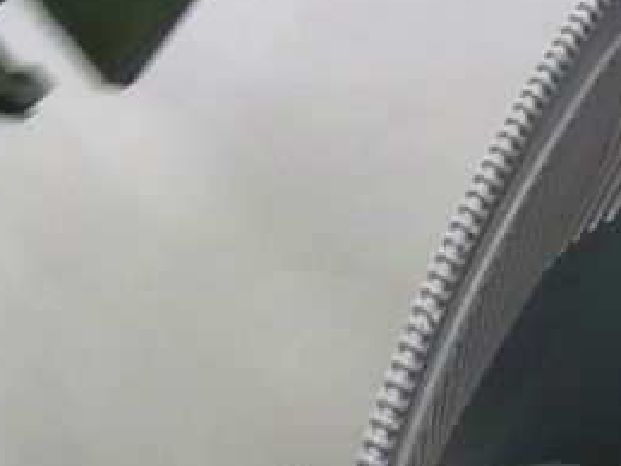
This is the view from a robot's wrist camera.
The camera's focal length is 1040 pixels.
The depth of the surface at column 147, row 366 is 740mm.
The depth of the surface at column 125, row 92 is 679mm.
The depth of the surface at column 617, row 37 is 191mm.
The depth of the surface at column 276, row 49 is 680mm.
